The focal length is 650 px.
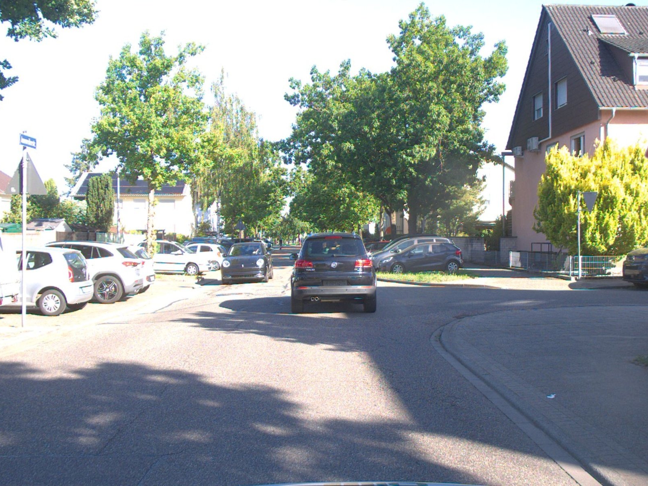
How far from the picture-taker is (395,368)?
7.97 meters

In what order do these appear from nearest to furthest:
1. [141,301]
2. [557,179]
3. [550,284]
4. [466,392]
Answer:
[466,392], [141,301], [550,284], [557,179]

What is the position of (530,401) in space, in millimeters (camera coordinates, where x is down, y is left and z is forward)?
(1460, -1992, 6273)

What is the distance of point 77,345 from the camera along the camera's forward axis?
33.5 feet

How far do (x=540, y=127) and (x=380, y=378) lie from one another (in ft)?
99.0

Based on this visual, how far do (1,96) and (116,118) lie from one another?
14965 mm

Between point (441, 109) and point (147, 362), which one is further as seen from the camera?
point (441, 109)

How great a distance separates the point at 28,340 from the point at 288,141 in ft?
101

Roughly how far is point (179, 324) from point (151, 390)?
578cm

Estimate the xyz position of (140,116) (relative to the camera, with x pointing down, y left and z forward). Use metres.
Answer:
(-4.65, 7.05, 25.31)

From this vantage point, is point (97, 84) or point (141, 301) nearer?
point (141, 301)

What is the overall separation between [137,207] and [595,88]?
187 feet

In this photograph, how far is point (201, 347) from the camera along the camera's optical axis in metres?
9.60

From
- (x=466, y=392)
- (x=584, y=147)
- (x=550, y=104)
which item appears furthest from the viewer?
(x=550, y=104)

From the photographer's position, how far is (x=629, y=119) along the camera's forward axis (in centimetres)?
2796

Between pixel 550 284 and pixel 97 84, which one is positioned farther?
pixel 97 84

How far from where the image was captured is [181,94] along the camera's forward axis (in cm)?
2897

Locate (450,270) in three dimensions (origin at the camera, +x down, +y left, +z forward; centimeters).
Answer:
(118, -573, 2937)

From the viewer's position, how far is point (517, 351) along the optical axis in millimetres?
8872

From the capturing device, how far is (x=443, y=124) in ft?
102

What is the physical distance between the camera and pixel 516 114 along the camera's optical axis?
3775cm

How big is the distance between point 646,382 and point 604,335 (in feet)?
10.6

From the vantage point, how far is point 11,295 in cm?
1343
